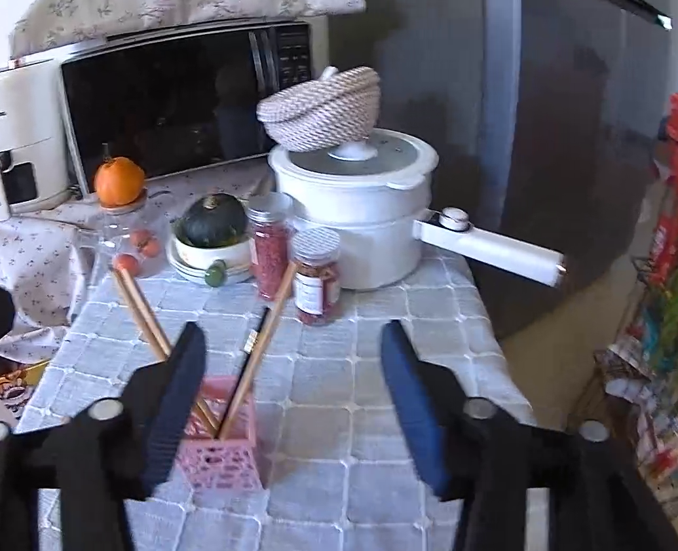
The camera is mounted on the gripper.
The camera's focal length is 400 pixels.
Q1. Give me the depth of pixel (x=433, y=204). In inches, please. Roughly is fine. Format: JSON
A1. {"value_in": 31}

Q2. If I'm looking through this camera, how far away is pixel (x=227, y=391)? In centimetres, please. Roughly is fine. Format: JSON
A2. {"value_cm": 34}

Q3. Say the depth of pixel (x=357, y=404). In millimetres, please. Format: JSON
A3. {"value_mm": 435}

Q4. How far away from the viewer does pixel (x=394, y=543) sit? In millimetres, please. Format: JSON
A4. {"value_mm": 301}

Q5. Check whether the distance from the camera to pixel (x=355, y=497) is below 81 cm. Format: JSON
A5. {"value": true}

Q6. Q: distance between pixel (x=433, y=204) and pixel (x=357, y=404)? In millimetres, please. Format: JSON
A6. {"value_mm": 479}

